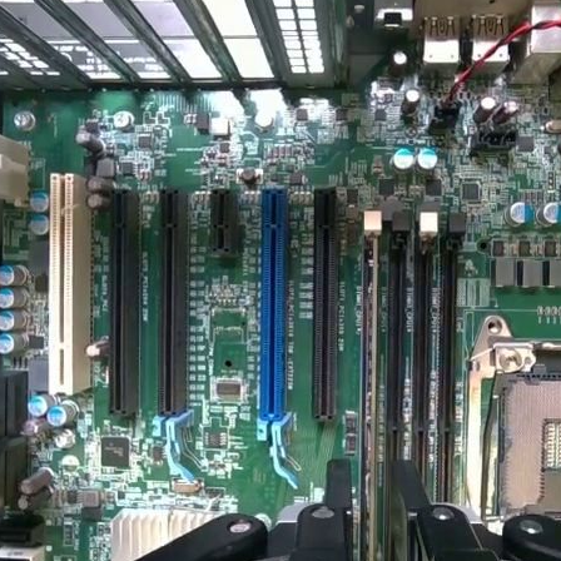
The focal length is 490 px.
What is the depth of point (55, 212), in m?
0.189
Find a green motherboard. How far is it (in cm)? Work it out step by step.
Position in the image: (416, 266)
Edges: (366, 87), (386, 520)
Apparent size = √((386 − 366)² + (520 − 87)²) = 433 px
Actual size ≈ 17.5 cm
Depth = focal length × actual size / apparent size = 490 × 17.5 / 433 = 19.8 cm
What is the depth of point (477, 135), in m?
0.188
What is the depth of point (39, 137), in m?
0.203
